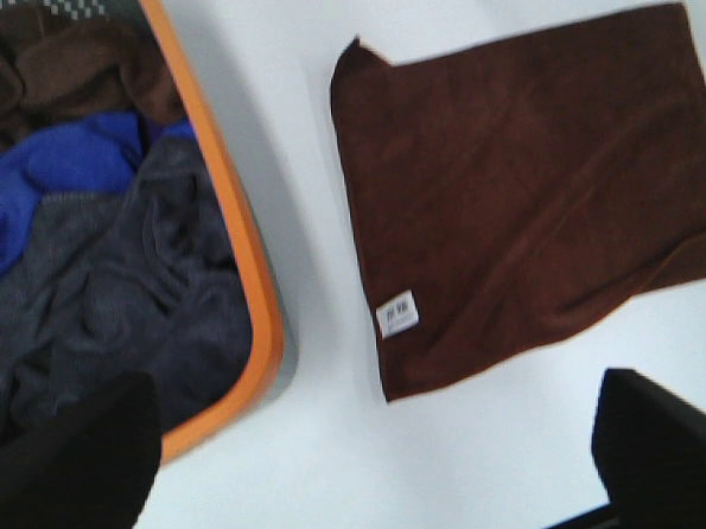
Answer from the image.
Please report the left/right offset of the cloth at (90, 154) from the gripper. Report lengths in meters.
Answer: Measured sideways from the fingers, the position of the cloth at (90, 154) is 0.204 m to the left.
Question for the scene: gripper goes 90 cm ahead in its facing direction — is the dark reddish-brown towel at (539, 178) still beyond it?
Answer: No.
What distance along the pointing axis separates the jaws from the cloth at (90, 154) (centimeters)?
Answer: The approach depth from the fingertips to the cloth at (90, 154) is about 33.0 cm.
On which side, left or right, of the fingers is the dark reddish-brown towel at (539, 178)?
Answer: To reach the dark reddish-brown towel at (539, 178), the hand has to go right.
